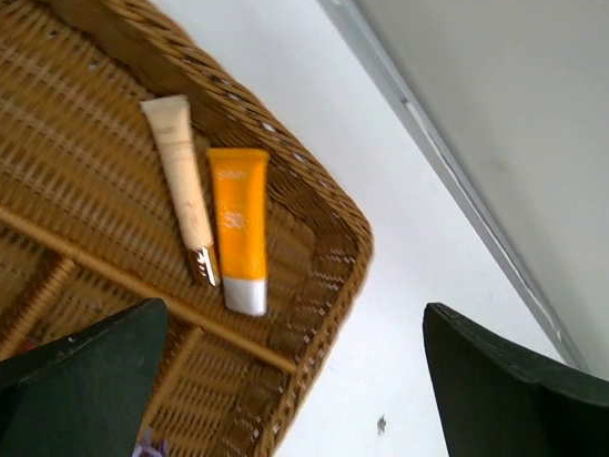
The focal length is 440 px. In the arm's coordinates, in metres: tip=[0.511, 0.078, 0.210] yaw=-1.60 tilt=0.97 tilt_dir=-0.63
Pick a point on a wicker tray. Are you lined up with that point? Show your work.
Wicker tray: at (44, 131)
Spot straight below the gripper: (129, 257)
Offset right in the image ~ -0.044 m
Offset up in the image ~ 0.076 m
Image right, in the arm's axes = (cos(yaw), sin(yaw)) = (cos(-1.60), sin(-1.60)) = (-0.029, -1.000)
Image up, in the arm's axes = (-sin(yaw), cos(yaw)) = (1.000, -0.029)
Move = offset right * image right + offset up * image up = -0.044 * (-0.029, -1.000) + 0.076 * (1.000, -0.029) = (0.077, 0.042) m
New position = tip + move = (0.511, 0.078) + (0.077, 0.042) = (0.588, 0.120) m
Distance to move = sqrt(0.077**2 + 0.042**2) = 0.088 m
Lined up (within 0.02 m)? 0.088 >= 0.02, so no
